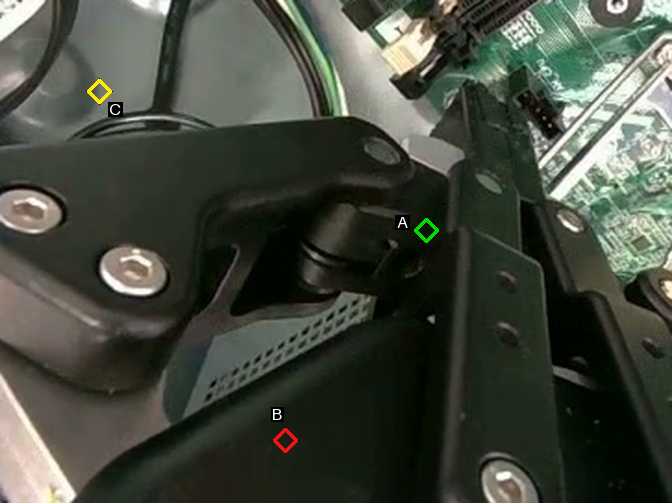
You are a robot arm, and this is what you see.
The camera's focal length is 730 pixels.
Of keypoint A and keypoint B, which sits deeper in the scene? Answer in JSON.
{"value": "keypoint A"}
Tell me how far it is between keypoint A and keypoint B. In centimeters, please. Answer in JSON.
{"value_cm": 5}
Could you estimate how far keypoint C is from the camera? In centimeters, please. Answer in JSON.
{"value_cm": 20}
